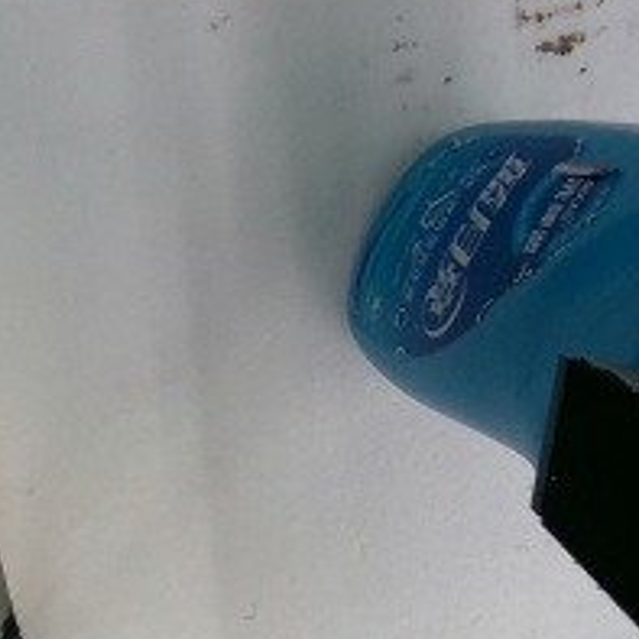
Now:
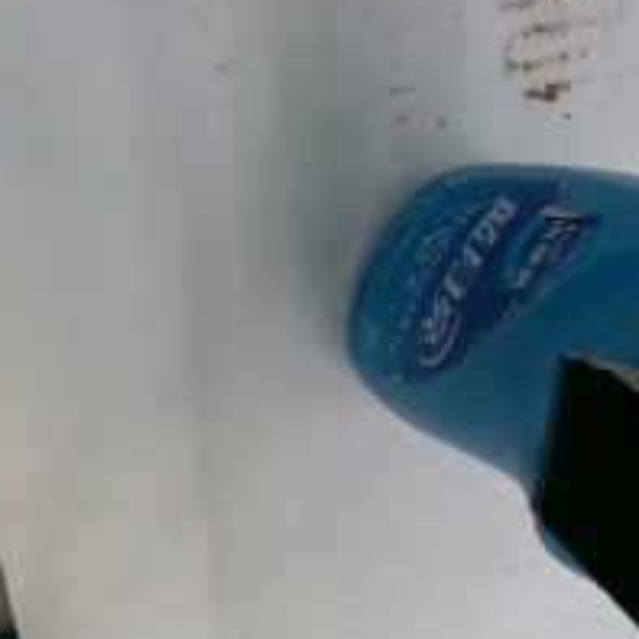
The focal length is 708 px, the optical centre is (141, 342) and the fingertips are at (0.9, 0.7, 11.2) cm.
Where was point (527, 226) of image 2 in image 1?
[540, 185]
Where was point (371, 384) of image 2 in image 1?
[374, 357]
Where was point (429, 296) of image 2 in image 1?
[435, 264]
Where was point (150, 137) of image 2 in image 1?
[140, 102]
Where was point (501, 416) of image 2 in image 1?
[508, 391]
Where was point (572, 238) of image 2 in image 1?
[588, 196]
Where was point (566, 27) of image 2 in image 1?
out of view
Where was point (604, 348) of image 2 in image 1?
[621, 317]
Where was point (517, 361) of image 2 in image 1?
[526, 333]
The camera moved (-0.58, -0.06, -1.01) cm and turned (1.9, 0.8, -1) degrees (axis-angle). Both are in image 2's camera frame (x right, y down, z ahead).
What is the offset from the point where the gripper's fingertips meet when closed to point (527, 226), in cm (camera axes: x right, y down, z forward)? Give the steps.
Match in image 1: (540, 185)
Lens distortion: small
Without the rotation = (540, 185) rotated by (-1.9, -0.8, 1) degrees = (527, 217)
Shift in y = 217 - 226 = -9 px, too small to triangulate
Depth by eye ≈ 18.0 cm
Right of the camera = (x - centre x) × depth / focal length = (527 - 141) × 18.0 / 708 = 9.8 cm
Down from the camera = (y - centre y) × depth / focal length = (226 - 342) × 18.0 / 708 = -2.9 cm
From the fingertips = (right, down, depth) - fingertips = (9.8, -2.9, 18.0) - (0.9, 0.7, 11.2) = (8.9, -3.6, 6.8) cm
Between the fingers? no
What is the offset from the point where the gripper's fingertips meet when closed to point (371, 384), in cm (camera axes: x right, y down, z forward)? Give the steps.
Match in image 1: (374, 357)
Lens distortion: small
Without the rotation = (374, 357) rotated by (-1.9, -0.8, 1) degrees = (363, 384)
Shift in x = 363 - 371 = -8 px, too small to triangulate
Depth by eye ≈ 24.7 cm
Right of the camera = (x - centre x) × depth / focal length = (371 - 141) × 24.7 / 708 = 8.0 cm
Down from the camera = (y - centre y) × depth / focal length = (384 - 342) × 24.7 / 708 = 1.5 cm
From the fingertips = (right, down, depth) - fingertips = (8.0, 1.5, 24.7) - (0.9, 0.7, 11.2) = (7.1, 0.8, 13.5) cm
Between the fingers? no
